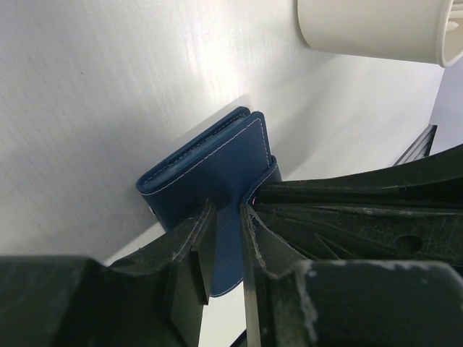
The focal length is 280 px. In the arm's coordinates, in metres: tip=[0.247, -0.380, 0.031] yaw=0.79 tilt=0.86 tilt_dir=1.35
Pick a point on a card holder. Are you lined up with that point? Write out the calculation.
Card holder: at (206, 170)
Spot straight below the gripper: (208, 194)
Error right in the image ≈ 0.000 m
Error up in the image ≈ 0.016 m
Image right, in the arm's axes = (cos(yaw), sin(yaw)) = (cos(0.79), sin(0.79)) = (0.704, 0.710)
Image up, in the arm's axes = (-sin(yaw), cos(yaw)) = (-0.710, 0.704)
Move = error right × image right + error up × image up = 0.000 × (0.704, 0.710) + 0.016 × (-0.710, 0.704) = (-0.011, 0.011) m
Goal = tip + move = (0.247, -0.380) + (-0.011, 0.011) = (0.236, -0.369) m
Distance to move = √((-0.011)² + 0.011²) = 0.016 m
Lined up (within 0.02 m)? 0.016 < 0.02, so yes
